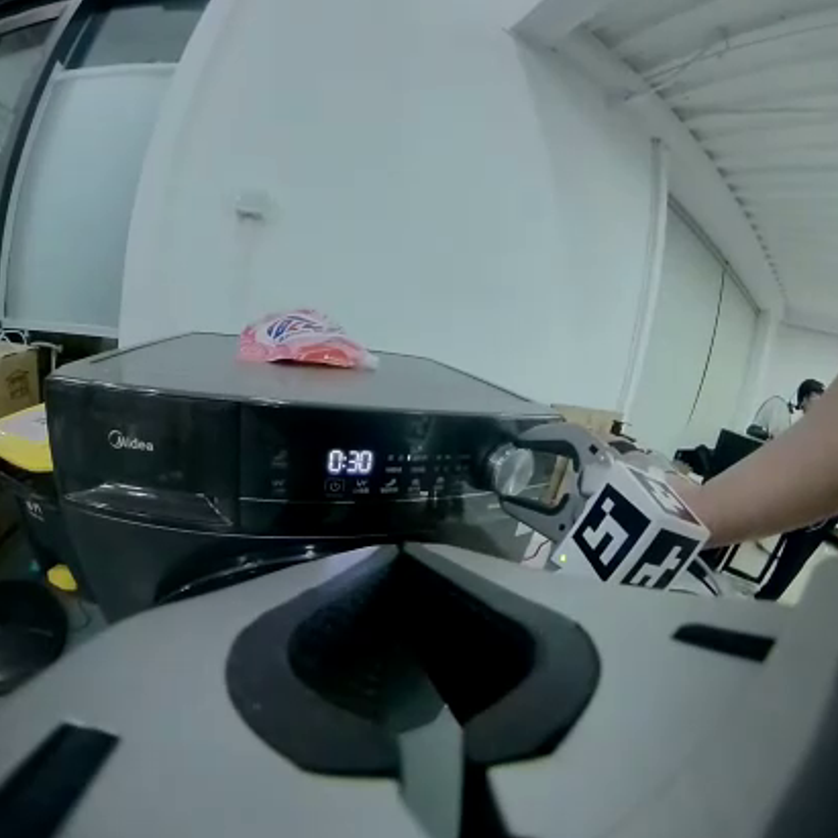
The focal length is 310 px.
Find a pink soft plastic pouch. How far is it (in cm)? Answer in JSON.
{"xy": [304, 339], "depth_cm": 45.9}
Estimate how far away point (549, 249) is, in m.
1.132
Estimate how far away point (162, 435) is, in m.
0.219
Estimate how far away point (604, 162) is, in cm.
111.4
